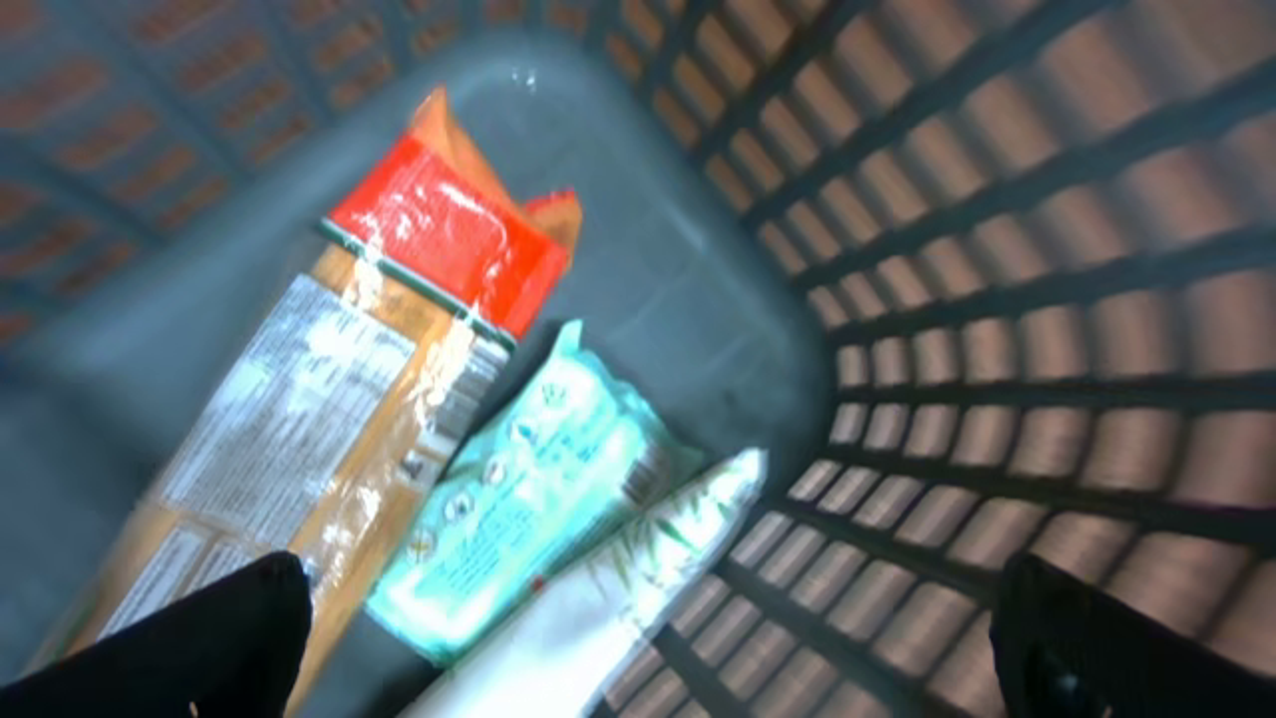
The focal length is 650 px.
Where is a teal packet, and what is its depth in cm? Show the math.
Location: (573, 459)
Opposite edges: (383, 623), (637, 392)
Size in the image = sqrt((637 - 383)^2 + (623 - 392)^2) = 343 px
Real size: about 12.4 cm
Depth = focal length * real size / size in the image = 650 * 12.4 / 343 = 23.5 cm
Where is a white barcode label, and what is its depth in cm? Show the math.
Location: (449, 421)
Opposite edges: (433, 449), (495, 344)
Size in the image = sqrt((495 - 433)^2 + (449 - 344)^2) = 122 px
Real size: about 4.3 cm
Depth = focal length * real size / size in the image = 650 * 4.3 / 122 = 22.9 cm
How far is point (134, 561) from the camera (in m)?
0.198
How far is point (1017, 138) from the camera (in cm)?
17.0
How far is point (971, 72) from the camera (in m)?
0.167
